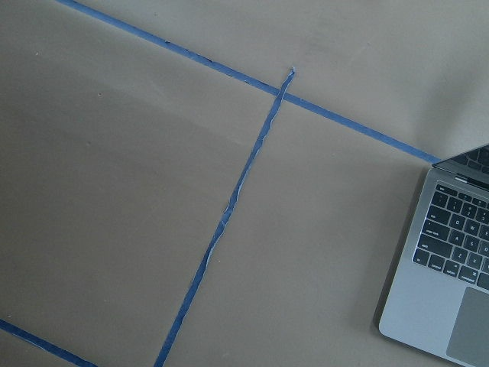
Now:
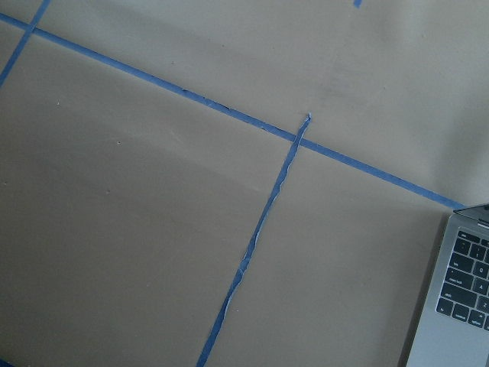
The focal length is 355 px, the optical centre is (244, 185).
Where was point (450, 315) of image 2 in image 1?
[426, 265]
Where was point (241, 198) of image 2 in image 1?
[224, 151]
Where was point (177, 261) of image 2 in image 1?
[159, 213]
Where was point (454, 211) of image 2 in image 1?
[433, 165]
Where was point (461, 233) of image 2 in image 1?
[439, 187]
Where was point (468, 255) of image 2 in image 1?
[445, 208]
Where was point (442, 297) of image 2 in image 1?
[418, 247]
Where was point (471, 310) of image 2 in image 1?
[446, 260]
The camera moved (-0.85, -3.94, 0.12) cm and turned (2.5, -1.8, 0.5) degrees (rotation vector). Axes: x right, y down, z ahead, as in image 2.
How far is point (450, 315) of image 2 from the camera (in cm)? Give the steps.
Match in image 1: (426, 265)
Lens distortion: small
Without the rotation = (426, 265) rotated by (-2.5, 1.8, -0.5) degrees = (443, 281)
Disparity in y = 281 − 315 = -34 px
Pixels from centre = 281 − 185 = 96 px
Depth = (focal length × move down − pixels from centre × move ahead) ÷ disparity = (355 × (-3.94) − 96 × 0.12) ÷ (-34) = (-1398.7 − 11.52) ÷ (-34) = -1410.22 ÷ (-34) = 41.5 cm
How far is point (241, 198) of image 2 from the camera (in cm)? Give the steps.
Match in image 1: (224, 151)
Lens distortion: small
Without the rotation = (224, 151) rotated by (-2.5, 1.8, -0.5) degrees = (235, 167)
Disparity in y = 167 − 198 = -31 px
Pixels from centre = 167 − 185 = -18 px
Depth = (focal length × move down − pixels from centre × move ahead) ÷ disparity = (355 × (-3.94) − (-18) × 0.12) ÷ (-31) = (-1398.7 − (-2.16)) ÷ (-31) = -1396.54 ÷ (-31) = 45.0 cm
